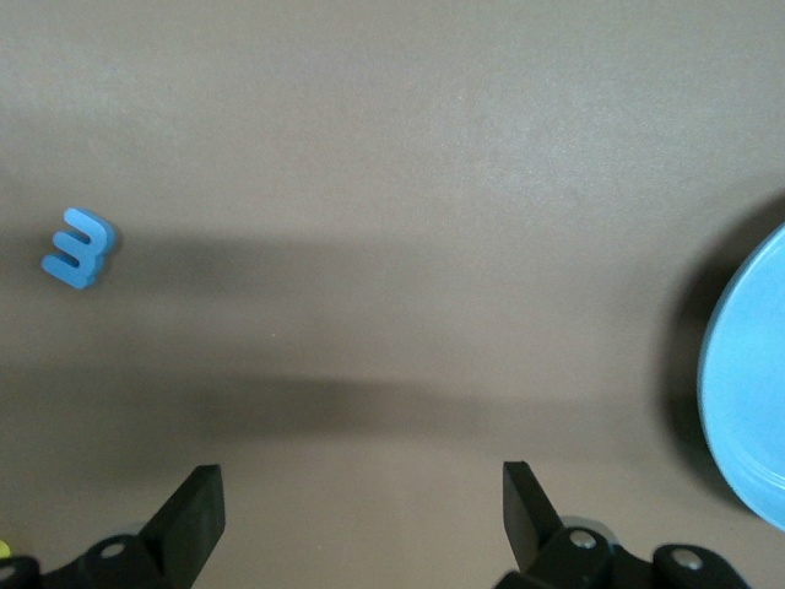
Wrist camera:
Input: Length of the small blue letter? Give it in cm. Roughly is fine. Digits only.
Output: 4
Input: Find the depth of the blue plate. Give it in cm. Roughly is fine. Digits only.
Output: 24
